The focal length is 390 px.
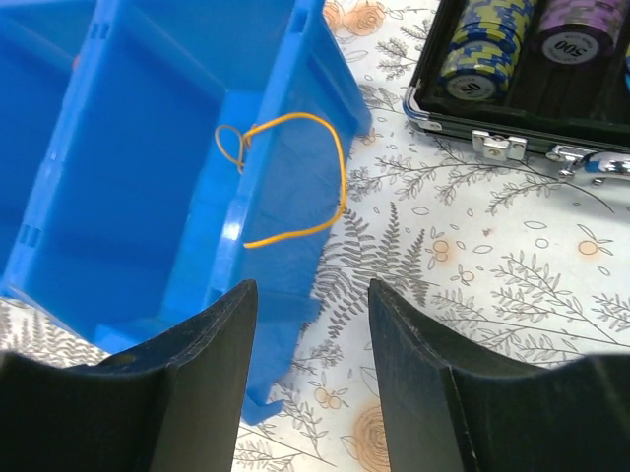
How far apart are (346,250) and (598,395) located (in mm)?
235

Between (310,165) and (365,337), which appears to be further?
(365,337)

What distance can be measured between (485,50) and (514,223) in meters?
0.10

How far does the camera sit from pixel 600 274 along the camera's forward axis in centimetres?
20.7

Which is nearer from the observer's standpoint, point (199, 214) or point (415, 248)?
point (415, 248)

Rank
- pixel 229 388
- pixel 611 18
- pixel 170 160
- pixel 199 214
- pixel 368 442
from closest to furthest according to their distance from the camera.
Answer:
1. pixel 229 388
2. pixel 611 18
3. pixel 368 442
4. pixel 170 160
5. pixel 199 214

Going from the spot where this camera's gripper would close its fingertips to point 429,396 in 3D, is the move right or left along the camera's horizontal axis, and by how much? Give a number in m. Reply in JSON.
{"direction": "right", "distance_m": 0.022}

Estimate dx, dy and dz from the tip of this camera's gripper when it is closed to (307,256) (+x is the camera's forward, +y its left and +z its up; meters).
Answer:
(0.099, 0.004, 0.009)

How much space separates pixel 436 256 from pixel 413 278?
0.066 ft

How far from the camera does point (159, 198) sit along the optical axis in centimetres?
29.6

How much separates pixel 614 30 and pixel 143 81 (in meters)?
0.28

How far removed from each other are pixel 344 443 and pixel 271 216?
155mm

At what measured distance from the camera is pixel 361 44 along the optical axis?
0.29m

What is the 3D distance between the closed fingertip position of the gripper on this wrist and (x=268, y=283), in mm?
59

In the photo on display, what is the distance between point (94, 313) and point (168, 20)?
204mm

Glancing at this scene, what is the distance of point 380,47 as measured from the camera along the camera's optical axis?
0.29 meters

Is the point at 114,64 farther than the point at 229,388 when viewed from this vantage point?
Yes

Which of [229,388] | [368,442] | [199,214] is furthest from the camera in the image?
[199,214]

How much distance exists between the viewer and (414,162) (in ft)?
0.85

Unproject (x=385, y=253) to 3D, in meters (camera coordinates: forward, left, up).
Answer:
(0.256, -0.046, -0.009)

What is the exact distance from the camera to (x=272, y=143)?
0.17 m

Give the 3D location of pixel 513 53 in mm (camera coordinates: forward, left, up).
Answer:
(212, -110, 103)

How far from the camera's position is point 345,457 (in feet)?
0.80

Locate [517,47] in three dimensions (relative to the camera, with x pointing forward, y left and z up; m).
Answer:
(0.212, -0.112, 0.107)

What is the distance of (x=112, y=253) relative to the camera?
26.8cm

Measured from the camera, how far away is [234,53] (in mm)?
271

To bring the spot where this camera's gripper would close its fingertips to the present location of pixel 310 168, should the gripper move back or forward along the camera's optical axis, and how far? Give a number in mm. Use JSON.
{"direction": "forward", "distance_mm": 76}
